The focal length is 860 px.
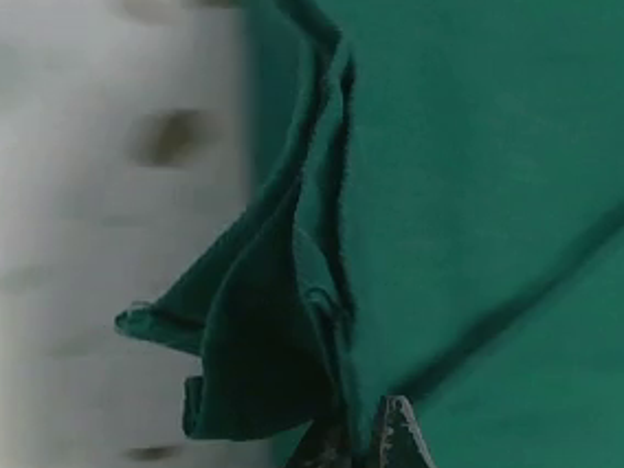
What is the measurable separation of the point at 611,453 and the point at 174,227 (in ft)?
0.786

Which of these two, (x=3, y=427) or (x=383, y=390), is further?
(x=383, y=390)

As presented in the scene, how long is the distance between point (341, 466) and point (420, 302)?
175 millimetres

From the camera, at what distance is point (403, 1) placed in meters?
0.233

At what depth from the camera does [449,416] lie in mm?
300

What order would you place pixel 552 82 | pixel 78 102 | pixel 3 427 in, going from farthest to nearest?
pixel 552 82, pixel 3 427, pixel 78 102

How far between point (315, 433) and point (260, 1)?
126 mm

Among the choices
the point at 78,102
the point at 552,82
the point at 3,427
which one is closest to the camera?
the point at 78,102

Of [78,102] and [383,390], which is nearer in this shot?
[78,102]

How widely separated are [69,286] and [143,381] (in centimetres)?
3.8

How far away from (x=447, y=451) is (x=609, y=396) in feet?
0.282

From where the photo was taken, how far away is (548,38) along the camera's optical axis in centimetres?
26.4

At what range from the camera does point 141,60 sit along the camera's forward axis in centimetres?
20.6

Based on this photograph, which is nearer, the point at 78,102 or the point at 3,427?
the point at 78,102

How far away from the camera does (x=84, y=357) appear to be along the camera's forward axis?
0.750 ft

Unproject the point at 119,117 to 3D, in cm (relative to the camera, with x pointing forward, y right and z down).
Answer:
(20.9, -4.4, -2.7)

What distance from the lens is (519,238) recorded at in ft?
0.956

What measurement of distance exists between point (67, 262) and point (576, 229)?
0.180 metres

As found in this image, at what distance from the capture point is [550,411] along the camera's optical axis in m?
0.329

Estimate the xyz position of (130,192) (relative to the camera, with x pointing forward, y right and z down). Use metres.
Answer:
(0.218, -0.044, -0.010)

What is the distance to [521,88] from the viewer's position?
0.266 meters

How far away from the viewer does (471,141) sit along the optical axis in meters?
0.264

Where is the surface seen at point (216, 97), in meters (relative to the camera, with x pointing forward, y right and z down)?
(0.219, -0.023, -0.034)
